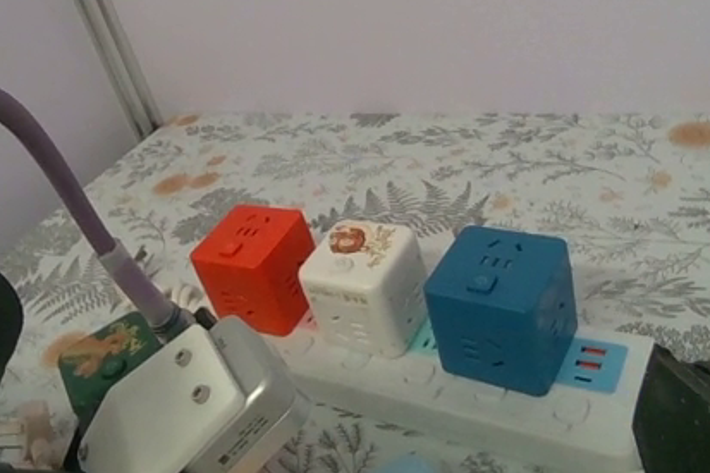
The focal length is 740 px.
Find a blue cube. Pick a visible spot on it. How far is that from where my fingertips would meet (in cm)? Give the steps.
Where the fingertips would meet: at (313, 412), depth ≈ 9.5 cm
Blue cube: at (501, 284), depth ≈ 36.7 cm
Ahead = object depth - fingertip depth = 36.7 - 9.5 = 27.2 cm
Right of the fingertips ≈ 9.9 cm
Down from the fingertips ≈ 3.3 cm
Total distance = √(ahead² + right² + down²) = √(27.2² + 9.9² + 3.3²) = 29.1 cm
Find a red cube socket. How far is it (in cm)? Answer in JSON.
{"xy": [257, 246], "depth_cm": 46.5}
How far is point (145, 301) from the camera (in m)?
0.254
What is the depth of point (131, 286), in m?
0.251
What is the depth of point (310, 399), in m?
0.457
